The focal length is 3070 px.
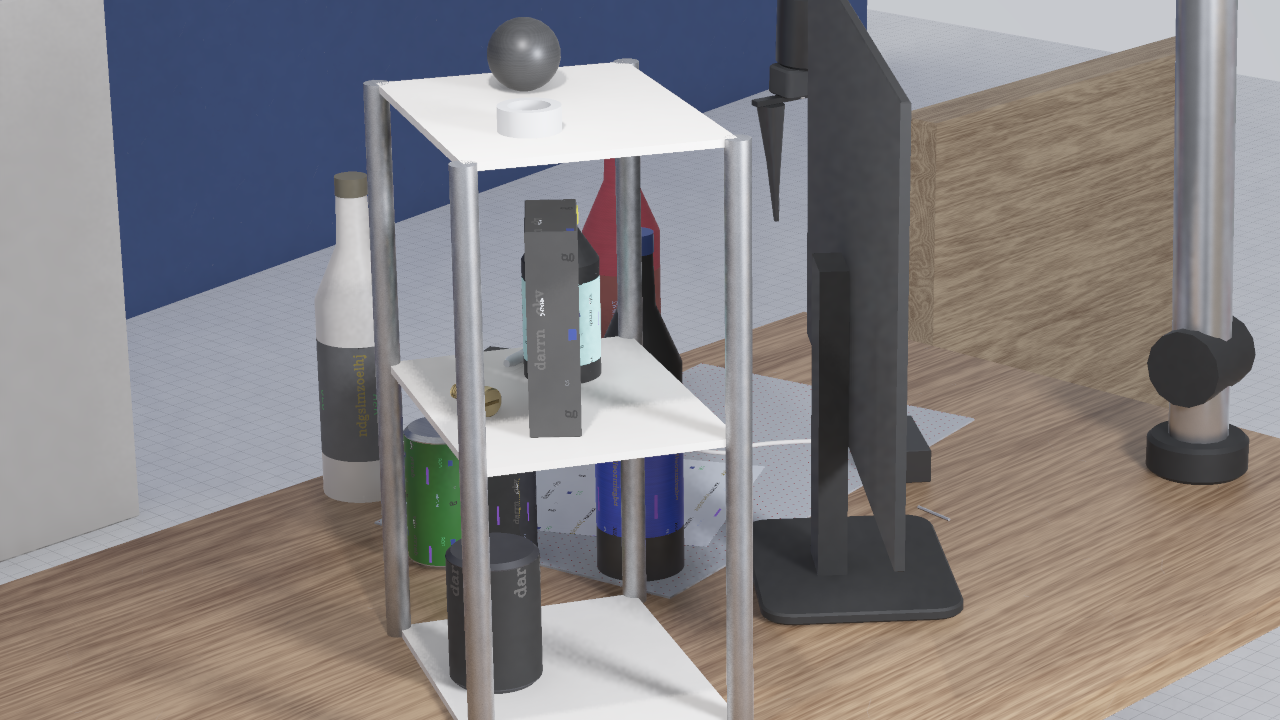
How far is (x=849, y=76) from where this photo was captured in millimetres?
2501

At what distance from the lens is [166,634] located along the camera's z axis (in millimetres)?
2544

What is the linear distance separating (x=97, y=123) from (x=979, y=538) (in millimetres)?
2296

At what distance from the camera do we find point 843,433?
257.5 centimetres

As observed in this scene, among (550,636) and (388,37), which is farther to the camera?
(388,37)

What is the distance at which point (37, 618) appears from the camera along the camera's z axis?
258.0cm

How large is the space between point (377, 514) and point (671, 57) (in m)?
4.51

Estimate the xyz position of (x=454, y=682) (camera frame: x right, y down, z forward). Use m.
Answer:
(-0.147, 0.255, 2.430)

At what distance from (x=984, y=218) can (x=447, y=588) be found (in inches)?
81.36

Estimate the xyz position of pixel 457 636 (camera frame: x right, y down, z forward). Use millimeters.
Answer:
(-143, 216, 2402)

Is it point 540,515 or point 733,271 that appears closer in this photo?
point 733,271

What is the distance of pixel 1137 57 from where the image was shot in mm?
4579

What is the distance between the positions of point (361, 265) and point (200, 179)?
3263 millimetres

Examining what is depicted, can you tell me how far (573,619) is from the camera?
254.7cm

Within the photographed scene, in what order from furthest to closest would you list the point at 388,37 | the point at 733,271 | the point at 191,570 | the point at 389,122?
the point at 388,37, the point at 191,570, the point at 389,122, the point at 733,271

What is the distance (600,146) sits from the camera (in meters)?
2.19

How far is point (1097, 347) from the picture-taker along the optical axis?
181.36 inches
